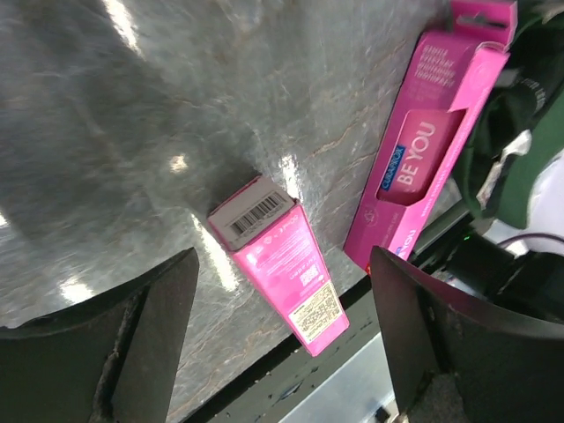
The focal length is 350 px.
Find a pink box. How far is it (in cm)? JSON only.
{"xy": [261, 225], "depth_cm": 15.6}
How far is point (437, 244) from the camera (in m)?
0.40
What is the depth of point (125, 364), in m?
0.08
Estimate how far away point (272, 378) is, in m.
0.32
